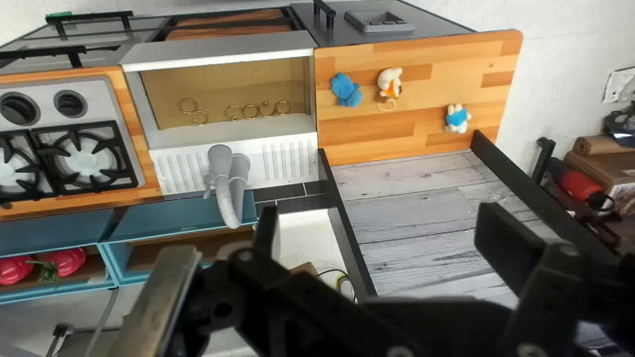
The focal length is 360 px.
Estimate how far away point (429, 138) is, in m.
0.790
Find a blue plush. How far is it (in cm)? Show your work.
Position in the image: (345, 88)
Edge pixels: (338, 73), (355, 106)
Apparent span = √((355 − 338)² + (106 − 73)²) = 37 px
Physical span ≈ 6.8 cm
Depth = focal length × physical span / apparent span = 360 × 6.8 / 37 = 66.2 cm
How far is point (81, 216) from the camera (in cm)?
69.2
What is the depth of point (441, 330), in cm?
8.5
